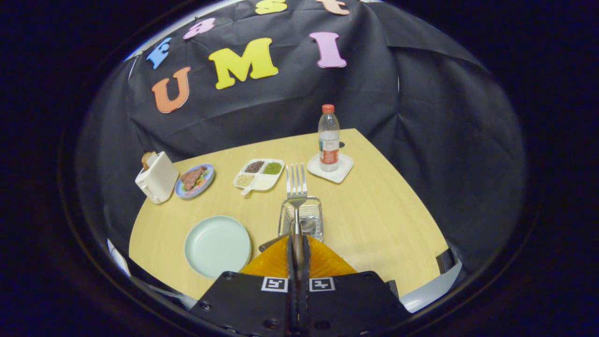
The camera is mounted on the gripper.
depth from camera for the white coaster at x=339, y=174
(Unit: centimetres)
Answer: approximately 45.6 centimeters
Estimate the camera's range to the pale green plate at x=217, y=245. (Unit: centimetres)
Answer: approximately 28.1 centimeters
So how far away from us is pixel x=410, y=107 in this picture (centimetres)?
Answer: approximately 60.4 centimeters
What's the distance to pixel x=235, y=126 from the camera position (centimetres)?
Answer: approximately 77.3 centimeters
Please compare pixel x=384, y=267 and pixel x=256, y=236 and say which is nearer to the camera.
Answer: pixel x=384, y=267
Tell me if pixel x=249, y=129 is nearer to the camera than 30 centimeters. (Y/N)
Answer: N
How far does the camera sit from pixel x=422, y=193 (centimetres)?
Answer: approximately 71.2 centimeters
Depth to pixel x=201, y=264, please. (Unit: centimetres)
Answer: approximately 22.5 centimeters
